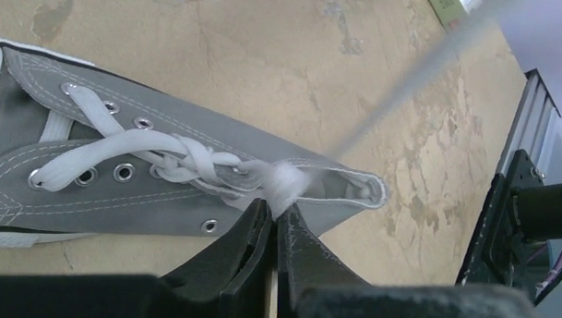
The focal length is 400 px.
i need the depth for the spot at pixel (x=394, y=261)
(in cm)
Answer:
Close to 34.4 cm.
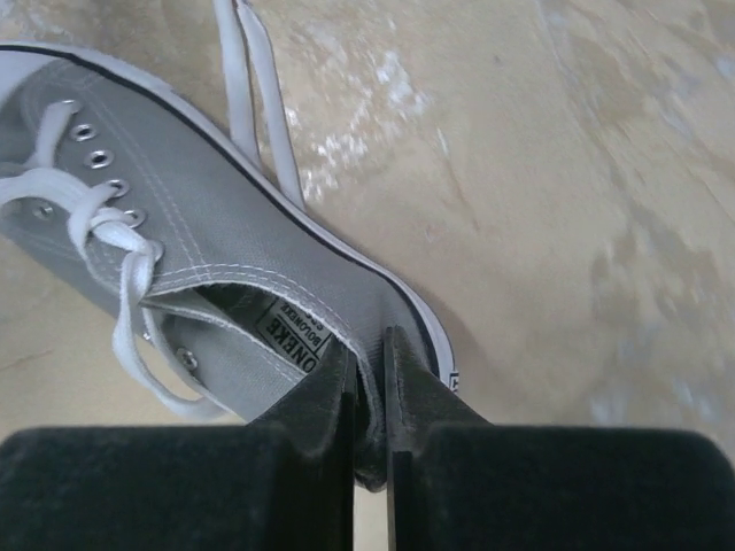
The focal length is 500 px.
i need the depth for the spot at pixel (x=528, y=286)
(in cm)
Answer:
Close to 20.6 cm.
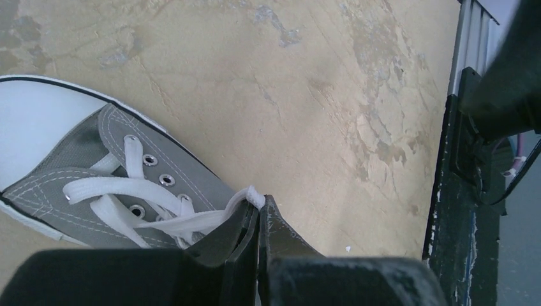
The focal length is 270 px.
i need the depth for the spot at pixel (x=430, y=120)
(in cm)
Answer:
Close to 37.7 cm.
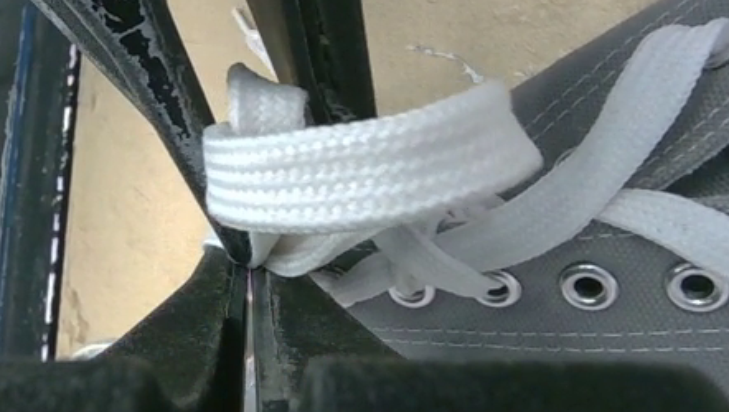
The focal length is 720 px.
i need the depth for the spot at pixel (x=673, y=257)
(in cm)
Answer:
Close to 12.4 cm.
